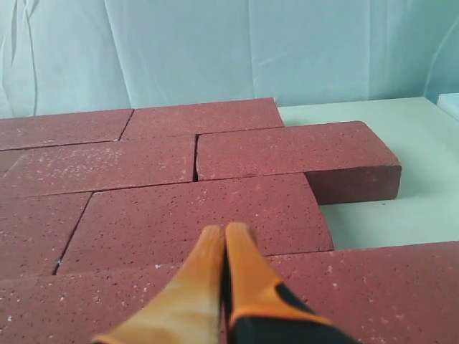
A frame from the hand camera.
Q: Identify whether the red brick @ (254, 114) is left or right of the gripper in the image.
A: right
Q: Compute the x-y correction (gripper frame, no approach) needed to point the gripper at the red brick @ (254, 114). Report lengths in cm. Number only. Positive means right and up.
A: 4.6, -5.9
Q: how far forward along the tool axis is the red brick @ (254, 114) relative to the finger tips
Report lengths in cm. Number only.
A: 43.5
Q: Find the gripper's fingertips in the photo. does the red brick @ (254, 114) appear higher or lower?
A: higher
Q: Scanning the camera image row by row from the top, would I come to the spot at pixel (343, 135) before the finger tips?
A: yes
